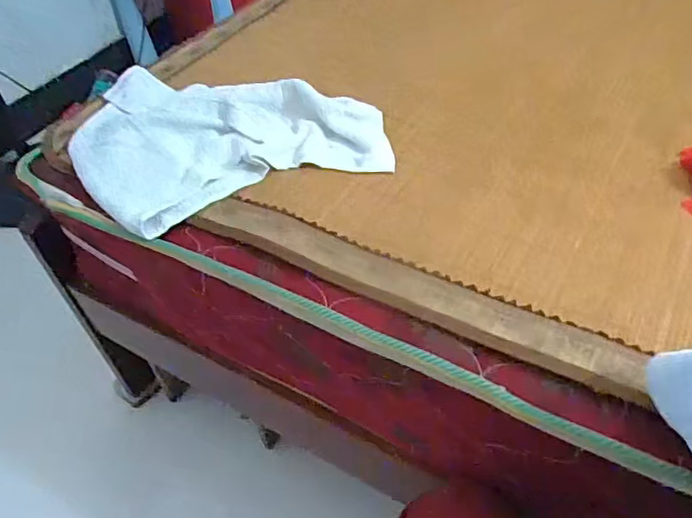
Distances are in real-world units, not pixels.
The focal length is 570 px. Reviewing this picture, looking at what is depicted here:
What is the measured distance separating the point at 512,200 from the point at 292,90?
1.081ft

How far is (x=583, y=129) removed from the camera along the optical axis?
72.1 cm

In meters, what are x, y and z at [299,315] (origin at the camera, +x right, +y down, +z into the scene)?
(-0.046, 0.056, 0.563)

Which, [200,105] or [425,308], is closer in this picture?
[425,308]

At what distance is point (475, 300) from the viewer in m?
0.53

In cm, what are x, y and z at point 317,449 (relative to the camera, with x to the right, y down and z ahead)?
(-5.8, 38.9, 116.7)

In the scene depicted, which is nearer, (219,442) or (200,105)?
(200,105)

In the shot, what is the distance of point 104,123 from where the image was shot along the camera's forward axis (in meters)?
0.76

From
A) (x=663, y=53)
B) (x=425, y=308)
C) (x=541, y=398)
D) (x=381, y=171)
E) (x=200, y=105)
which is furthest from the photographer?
(x=663, y=53)

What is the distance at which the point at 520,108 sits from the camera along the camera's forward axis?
29.79 inches

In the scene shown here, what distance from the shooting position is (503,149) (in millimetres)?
696

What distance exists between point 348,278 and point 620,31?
0.66 m

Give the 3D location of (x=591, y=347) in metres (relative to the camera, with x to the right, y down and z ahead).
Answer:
(0.207, 0.075, 0.481)

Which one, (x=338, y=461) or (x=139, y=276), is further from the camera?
(x=338, y=461)

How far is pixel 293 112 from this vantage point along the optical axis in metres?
0.74

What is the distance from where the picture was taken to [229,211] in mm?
639

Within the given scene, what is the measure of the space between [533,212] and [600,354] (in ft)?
0.62

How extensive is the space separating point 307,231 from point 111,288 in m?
0.44

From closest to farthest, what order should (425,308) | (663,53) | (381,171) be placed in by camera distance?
1. (425,308)
2. (381,171)
3. (663,53)

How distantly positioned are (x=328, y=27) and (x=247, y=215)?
512 millimetres

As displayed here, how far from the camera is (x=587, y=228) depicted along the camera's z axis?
593 millimetres

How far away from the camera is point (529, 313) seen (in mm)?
509

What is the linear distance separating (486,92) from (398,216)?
11.33 inches
